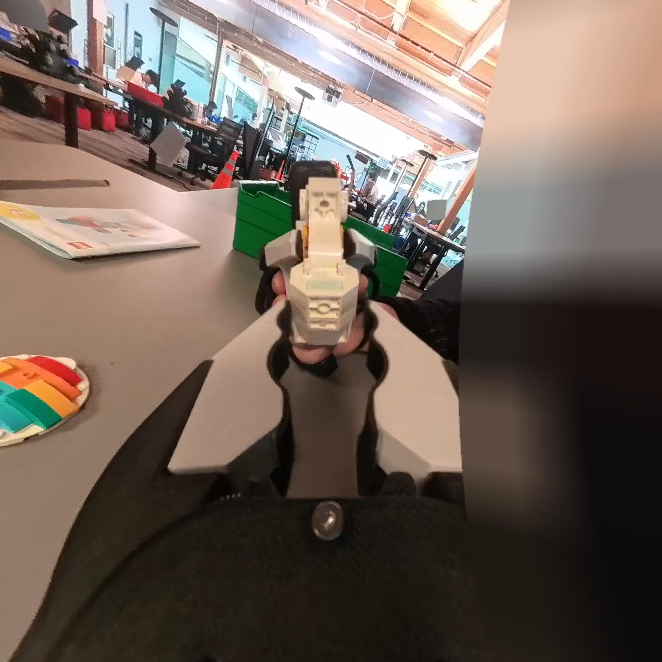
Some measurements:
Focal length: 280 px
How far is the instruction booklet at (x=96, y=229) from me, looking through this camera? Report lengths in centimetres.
32.5 centimetres.

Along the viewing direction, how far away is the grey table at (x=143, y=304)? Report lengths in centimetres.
26.0 centimetres.

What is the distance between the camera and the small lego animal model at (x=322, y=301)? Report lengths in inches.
4.8 inches.

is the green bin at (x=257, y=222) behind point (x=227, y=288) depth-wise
Yes.

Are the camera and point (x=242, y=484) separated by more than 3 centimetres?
Yes.

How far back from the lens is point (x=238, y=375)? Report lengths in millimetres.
87 millimetres.

